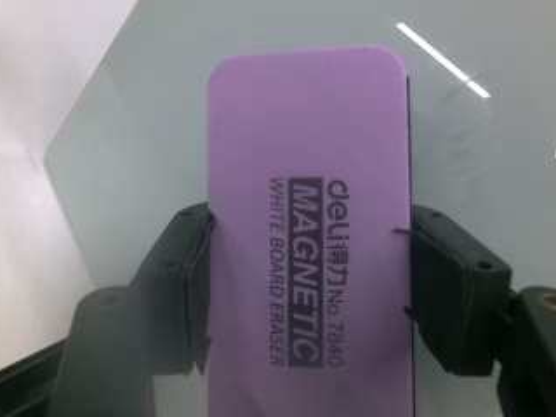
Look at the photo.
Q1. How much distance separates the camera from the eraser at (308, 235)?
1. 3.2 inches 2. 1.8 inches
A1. 1.

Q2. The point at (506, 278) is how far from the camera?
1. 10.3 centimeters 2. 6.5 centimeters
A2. 2.

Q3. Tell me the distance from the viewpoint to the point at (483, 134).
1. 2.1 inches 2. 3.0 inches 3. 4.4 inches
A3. 3.

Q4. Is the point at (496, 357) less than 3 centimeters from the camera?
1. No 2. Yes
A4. 1.

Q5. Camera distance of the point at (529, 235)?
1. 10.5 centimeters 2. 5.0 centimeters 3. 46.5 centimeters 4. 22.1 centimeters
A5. 1.

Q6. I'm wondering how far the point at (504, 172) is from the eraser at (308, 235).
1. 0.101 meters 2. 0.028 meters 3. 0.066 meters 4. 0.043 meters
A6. 3.

